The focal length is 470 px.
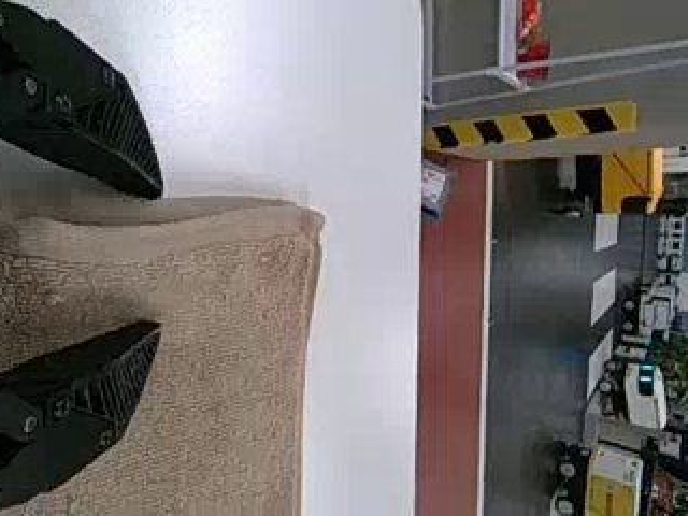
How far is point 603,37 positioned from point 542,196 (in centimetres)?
245.3

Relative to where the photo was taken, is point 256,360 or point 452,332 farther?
point 452,332

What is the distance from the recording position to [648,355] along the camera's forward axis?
7.770 metres

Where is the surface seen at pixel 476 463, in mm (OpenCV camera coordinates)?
(855, 1334, 3060)

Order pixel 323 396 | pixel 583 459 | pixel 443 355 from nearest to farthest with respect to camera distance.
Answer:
pixel 323 396
pixel 443 355
pixel 583 459

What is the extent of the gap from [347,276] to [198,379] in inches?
4.77

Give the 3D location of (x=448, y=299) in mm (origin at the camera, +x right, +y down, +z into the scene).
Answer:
(557, 225, 2537)

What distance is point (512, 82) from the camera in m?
1.591

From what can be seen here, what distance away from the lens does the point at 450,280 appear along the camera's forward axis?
8.365 feet

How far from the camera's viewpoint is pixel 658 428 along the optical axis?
560.6cm

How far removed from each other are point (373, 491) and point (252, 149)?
0.866 feet

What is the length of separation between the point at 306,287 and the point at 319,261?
19mm

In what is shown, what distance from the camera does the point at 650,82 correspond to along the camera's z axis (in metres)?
1.549

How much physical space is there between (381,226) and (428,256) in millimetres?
2014

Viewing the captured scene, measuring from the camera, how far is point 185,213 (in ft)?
0.656

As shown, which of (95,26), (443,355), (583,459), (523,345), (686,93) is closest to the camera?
(95,26)

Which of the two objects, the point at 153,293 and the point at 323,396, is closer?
the point at 153,293

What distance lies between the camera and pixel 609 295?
22.906 ft

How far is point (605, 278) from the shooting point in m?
6.554

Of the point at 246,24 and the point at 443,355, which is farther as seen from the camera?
the point at 443,355

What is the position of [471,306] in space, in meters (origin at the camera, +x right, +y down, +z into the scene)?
(0.759, 0.288, 2.817)

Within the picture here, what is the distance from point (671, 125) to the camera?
64.05 inches

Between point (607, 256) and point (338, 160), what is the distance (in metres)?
7.374
